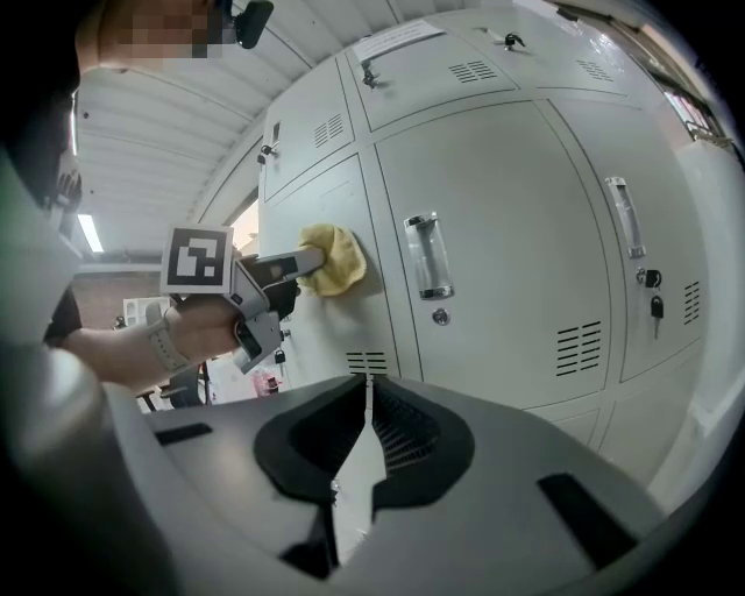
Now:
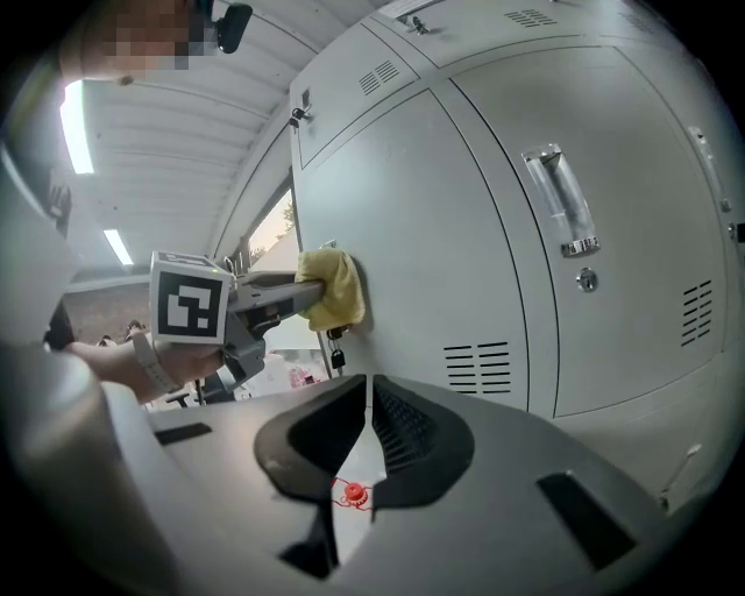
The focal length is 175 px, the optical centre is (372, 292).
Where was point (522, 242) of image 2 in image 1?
[394, 287]
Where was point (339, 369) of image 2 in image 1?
[281, 364]
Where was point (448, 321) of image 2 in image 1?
[348, 335]
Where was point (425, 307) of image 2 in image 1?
[335, 324]
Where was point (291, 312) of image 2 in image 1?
moved
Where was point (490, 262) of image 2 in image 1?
[373, 298]
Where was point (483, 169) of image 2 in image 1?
[377, 231]
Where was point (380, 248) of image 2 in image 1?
hidden
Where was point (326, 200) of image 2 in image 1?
[279, 235]
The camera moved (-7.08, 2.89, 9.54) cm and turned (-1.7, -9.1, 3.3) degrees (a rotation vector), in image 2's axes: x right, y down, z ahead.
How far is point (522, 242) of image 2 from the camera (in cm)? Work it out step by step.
Same point in image 1: (394, 287)
Lens distortion: too large to triangulate
Estimated depth ~ 12.8 cm
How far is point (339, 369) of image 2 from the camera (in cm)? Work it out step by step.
Same point in image 1: (281, 364)
Lens distortion: too large to triangulate
Estimated depth ~ 24.0 cm
